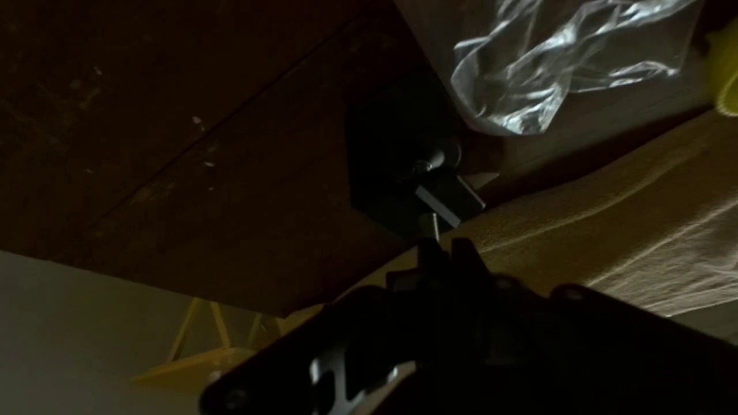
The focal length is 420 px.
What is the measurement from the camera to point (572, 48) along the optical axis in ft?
0.617

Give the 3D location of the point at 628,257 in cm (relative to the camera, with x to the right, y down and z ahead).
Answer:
(22.8, 4.2, 37.6)

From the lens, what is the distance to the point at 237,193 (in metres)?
0.296

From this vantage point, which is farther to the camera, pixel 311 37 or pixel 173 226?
pixel 173 226

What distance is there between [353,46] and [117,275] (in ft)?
1.037

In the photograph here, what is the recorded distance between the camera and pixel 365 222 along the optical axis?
0.345 meters

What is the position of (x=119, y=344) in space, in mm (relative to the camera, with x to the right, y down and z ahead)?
(-810, 429, 1356)

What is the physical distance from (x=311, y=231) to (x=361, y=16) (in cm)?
19.5

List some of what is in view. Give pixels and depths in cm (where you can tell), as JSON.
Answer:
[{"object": "black clamp", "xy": [420, 169]}, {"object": "brown table", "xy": [230, 144], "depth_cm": 25.4}, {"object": "see-through bag", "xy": [553, 69]}]

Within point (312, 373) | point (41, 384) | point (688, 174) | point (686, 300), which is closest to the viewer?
point (312, 373)

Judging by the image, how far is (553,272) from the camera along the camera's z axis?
0.426 metres

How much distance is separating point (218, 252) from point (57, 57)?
0.657ft

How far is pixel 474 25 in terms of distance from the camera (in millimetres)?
170

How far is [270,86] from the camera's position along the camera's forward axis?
0.723ft

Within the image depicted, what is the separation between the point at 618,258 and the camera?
1.248 feet

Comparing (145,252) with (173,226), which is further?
(145,252)

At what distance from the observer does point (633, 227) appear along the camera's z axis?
0.352m
